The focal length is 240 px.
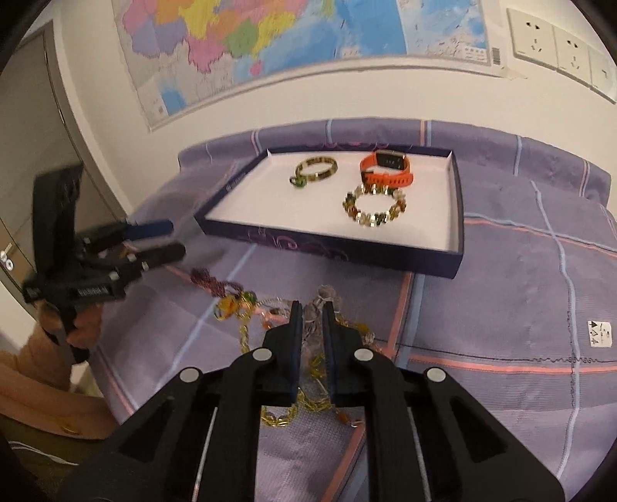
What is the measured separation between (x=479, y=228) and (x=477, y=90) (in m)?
0.24

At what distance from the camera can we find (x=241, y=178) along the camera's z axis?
346mm

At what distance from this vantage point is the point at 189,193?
0.41 meters

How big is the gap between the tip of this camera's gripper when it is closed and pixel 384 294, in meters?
0.08

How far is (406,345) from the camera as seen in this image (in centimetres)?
14.5

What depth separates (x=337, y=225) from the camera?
247 millimetres

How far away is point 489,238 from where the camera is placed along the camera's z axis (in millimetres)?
184

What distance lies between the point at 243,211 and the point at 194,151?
0.41 metres

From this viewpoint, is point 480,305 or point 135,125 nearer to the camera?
point 480,305

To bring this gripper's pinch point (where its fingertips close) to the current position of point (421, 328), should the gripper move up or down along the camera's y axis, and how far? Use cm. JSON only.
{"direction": "down", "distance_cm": 2.1}

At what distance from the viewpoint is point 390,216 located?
0.23 m

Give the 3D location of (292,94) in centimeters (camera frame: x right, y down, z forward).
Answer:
(-3.3, -29.5, 38.2)

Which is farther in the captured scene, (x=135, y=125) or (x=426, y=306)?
(x=135, y=125)

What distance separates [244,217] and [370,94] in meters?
0.29

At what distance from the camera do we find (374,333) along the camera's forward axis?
15.8 cm

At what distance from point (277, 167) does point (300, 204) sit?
0.442 ft

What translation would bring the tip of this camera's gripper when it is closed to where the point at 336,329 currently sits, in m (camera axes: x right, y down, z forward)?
(0.009, -0.005, -0.040)

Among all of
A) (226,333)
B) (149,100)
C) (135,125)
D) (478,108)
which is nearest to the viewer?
(226,333)

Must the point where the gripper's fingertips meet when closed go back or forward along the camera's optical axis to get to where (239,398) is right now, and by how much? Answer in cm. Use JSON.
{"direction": "back", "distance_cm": 7.8}

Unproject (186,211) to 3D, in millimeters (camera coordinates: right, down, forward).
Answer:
(-212, -64, 362)

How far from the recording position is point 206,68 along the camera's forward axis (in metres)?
0.38

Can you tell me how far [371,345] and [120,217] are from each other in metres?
1.62

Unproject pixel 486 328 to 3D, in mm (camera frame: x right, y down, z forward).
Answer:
(130, 58, 131)

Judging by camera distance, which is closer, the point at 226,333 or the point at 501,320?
the point at 501,320

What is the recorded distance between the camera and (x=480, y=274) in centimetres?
16.3

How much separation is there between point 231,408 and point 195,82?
639mm

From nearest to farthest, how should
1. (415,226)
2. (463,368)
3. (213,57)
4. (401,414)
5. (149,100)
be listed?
(401,414) → (463,368) → (415,226) → (213,57) → (149,100)
